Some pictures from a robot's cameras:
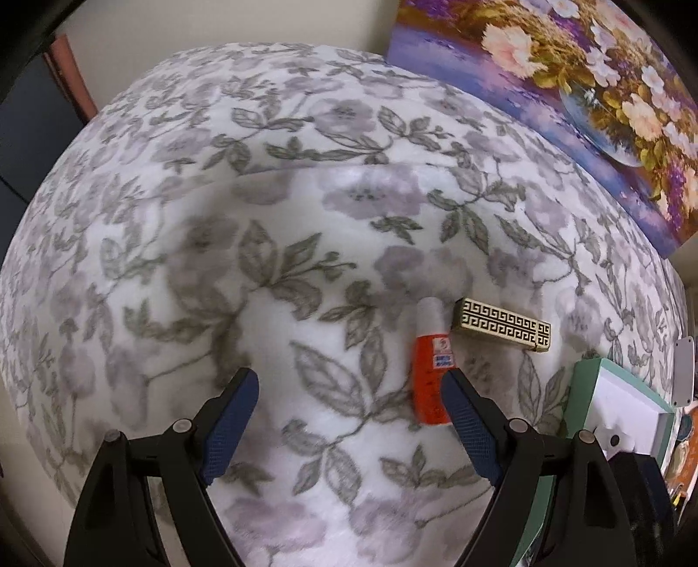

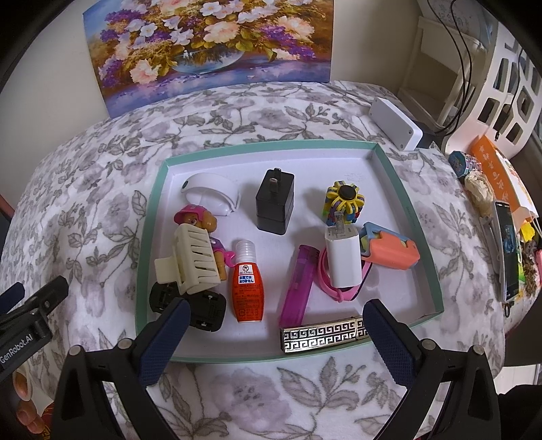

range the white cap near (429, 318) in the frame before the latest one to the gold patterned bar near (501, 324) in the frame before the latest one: 2 inches
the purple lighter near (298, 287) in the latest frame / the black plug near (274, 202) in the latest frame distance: 3 inches
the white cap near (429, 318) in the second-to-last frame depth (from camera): 6 inches
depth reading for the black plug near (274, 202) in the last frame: 7 inches
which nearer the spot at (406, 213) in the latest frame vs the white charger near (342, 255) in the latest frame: the white charger near (342, 255) in the latest frame
